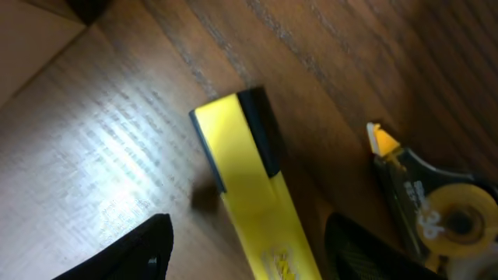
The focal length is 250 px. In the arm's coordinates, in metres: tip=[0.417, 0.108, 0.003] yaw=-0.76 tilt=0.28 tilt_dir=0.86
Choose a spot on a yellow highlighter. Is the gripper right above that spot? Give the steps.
Yellow highlighter: at (249, 187)
Where the gripper would land: (246, 231)
Gap right in the picture ≈ 0.002 m
Gap up in the picture ≈ 0.018 m
Picture right, in the arm's axes = (cos(yaw), sin(yaw)) = (cos(-0.76), sin(-0.76)) = (0.725, -0.689)
Picture up, in the arm's axes = (-sin(yaw), cos(yaw)) = (0.689, 0.725)
Move = gap right · picture right + gap up · picture up = 0.002 · (0.725, -0.689) + 0.018 · (0.689, 0.725) = (0.014, 0.012) m
Target = tip + move = (0.417, 0.108) + (0.014, 0.012) = (0.431, 0.120) m
Length of the move = √(0.014² + 0.012²) = 0.018 m
Lined up (within 0.02 m)? 0.018 < 0.02, so yes
